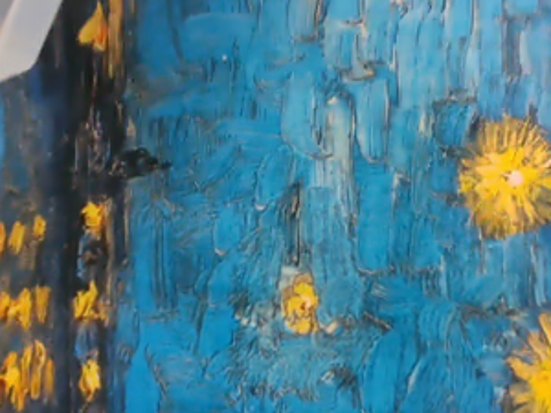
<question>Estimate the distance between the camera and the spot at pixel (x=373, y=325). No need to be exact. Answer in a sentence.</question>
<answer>It's about 0.37 m away.</answer>
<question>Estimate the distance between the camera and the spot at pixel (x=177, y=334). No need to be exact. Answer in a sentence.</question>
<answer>It's about 0.37 m away.</answer>
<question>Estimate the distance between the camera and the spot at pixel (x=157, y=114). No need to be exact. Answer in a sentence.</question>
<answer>It's about 0.37 m away.</answer>
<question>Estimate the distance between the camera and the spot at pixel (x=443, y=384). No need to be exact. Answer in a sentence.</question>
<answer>It's about 0.37 m away.</answer>
